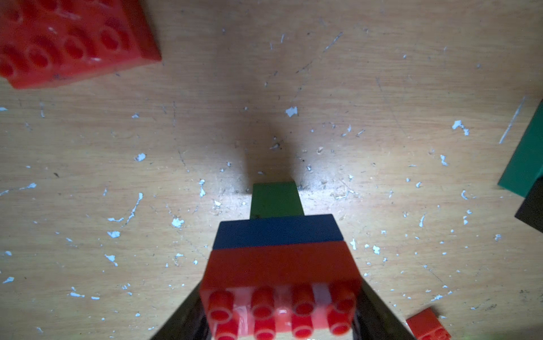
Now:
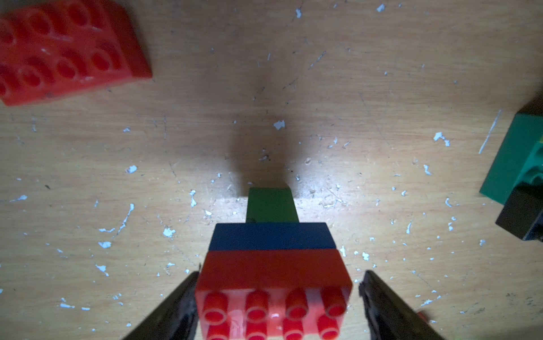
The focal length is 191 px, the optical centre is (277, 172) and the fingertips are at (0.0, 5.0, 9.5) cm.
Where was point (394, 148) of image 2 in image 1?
[410, 137]
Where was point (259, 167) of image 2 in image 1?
[269, 156]
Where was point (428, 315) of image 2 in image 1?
[437, 311]
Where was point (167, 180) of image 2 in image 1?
[176, 169]
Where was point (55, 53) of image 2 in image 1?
[62, 31]
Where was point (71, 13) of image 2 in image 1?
out of view
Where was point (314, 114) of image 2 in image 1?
[327, 101]
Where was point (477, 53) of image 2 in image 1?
[503, 34]
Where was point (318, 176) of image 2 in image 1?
[330, 166]
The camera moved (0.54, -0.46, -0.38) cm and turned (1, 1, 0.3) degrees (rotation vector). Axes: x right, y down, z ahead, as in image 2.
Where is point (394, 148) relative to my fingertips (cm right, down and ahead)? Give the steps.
Same point in image 1: (410, 137)
Lens distortion: small
Without the rotation = (410, 137) rotated by (-1, -1, -0.3) degrees = (405, 140)
Parallax in x = 405 - 394 = 11 px
Pixels from centre = 405 - 277 = 128 px
Depth = (focal length × move right - pixels from centre × move ahead) / parallax = (191 × 0.54 - 128 × (-0.38)) / 11 = (103.14 - (-48.64)) / 11 = 151.78 / 11 = 13.8 cm
Right of the camera = (x - centre x) × depth / focal length = (394 - 277) × 13.8 / 191 = 8.5 cm
Down from the camera = (y - centre y) × depth / focal length = (148 - 172) × 13.8 / 191 = -1.7 cm
Offset = (right, down, depth) - fingertips = (8.5, -1.7, 13.8) - (0.0, 5.0, 9.5) = (8.5, -6.7, 4.3) cm
Between the fingers? no
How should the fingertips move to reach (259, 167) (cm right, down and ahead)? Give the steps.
Same point in image 1: (269, 156)
Lens distortion: small
Without the rotation = (269, 156) rotated by (-1, -1, -0.3) degrees = (266, 159)
Parallax in y = 159 - 167 = -8 px, too small to triangulate
Depth by eye ≈ 13.3 cm
Right of the camera = (x - centre x) × depth / focal length = (259 - 277) × 13.3 / 191 = -1.3 cm
Down from the camera = (y - centre y) × depth / focal length = (167 - 172) × 13.3 / 191 = -0.3 cm
Offset = (right, down, depth) - fingertips = (-1.3, -0.3, 13.3) - (0.0, 5.0, 9.5) = (-1.3, -5.3, 3.8) cm
Between the fingers? no
